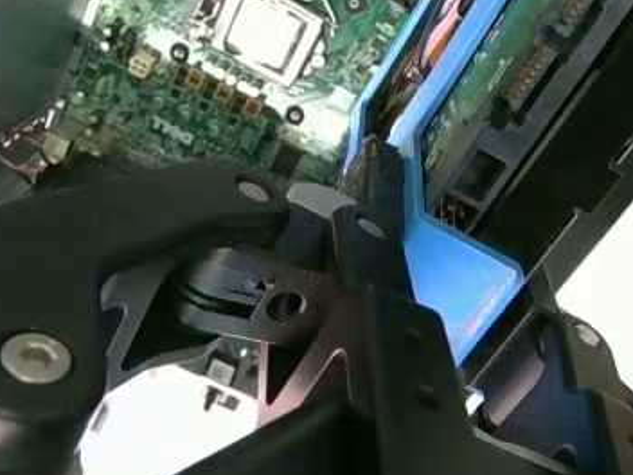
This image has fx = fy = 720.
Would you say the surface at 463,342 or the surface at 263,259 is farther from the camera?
The surface at 463,342.
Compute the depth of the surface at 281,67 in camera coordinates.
Approximately 0.413m.
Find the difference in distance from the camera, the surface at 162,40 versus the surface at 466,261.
Approximately 0.287m.
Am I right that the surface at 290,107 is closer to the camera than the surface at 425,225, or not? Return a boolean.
False
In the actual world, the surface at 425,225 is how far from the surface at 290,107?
Approximately 0.307m.
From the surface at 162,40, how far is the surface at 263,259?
Approximately 0.342m.
